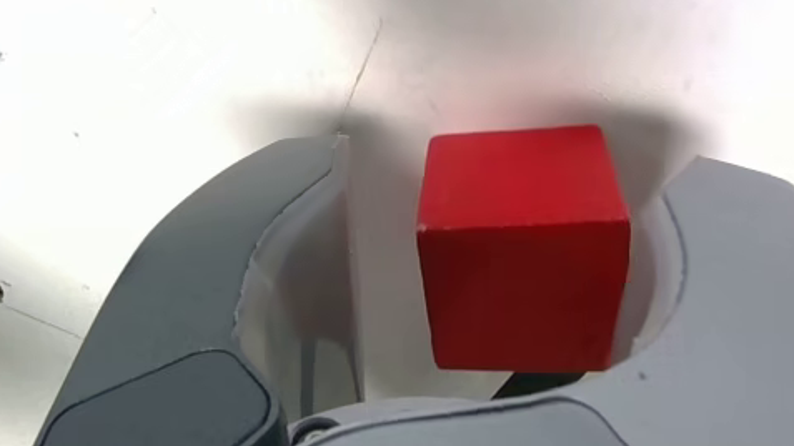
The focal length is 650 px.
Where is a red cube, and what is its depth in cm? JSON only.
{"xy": [523, 218], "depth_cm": 12.6}
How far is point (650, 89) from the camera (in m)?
0.145
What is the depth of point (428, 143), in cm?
16.2
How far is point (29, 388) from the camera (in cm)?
24.7
